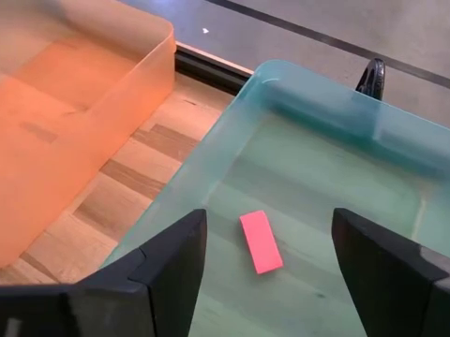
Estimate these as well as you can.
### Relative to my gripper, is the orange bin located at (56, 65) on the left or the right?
left

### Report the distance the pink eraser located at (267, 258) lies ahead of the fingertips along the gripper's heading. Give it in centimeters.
10.0

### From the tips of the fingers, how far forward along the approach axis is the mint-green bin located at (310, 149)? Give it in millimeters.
187

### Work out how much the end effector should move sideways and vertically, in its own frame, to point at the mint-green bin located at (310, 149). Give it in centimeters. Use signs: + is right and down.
[5.3, 3.0]

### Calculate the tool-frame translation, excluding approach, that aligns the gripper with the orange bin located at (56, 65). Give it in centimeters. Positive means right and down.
[-22.4, -4.5]

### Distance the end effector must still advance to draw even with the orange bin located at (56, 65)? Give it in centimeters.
26.5

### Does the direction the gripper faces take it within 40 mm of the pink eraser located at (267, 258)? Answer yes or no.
no

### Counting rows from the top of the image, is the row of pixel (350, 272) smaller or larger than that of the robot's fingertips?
larger

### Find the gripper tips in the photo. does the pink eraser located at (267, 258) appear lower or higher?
lower

